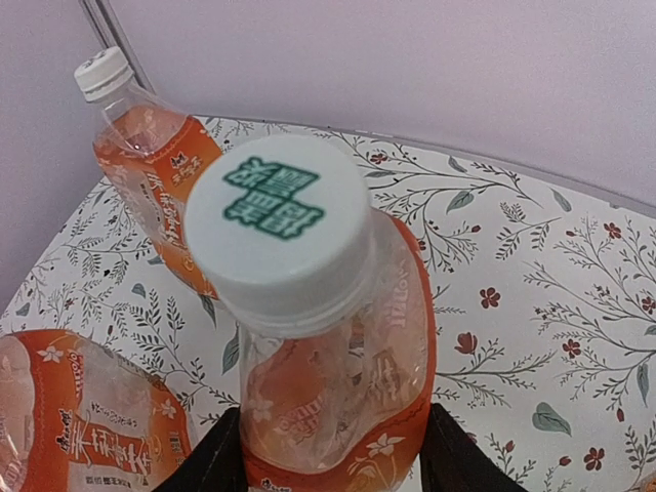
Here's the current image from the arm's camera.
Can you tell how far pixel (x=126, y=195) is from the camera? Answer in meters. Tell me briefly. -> The distance between the lens and pixel (x=126, y=195) is 0.229 m.
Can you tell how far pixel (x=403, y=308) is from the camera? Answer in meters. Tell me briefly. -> The distance between the lens and pixel (x=403, y=308) is 0.084 m.
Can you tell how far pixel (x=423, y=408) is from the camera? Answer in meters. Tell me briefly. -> The distance between the lens and pixel (x=423, y=408) is 0.081 m.
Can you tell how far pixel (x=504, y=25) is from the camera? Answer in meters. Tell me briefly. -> The distance between the lens and pixel (x=504, y=25) is 0.217 m.
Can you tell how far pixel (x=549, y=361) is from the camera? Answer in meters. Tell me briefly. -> The distance between the lens and pixel (x=549, y=361) is 0.199 m.
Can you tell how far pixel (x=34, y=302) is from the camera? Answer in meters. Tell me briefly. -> The distance between the lens and pixel (x=34, y=302) is 0.313 m.
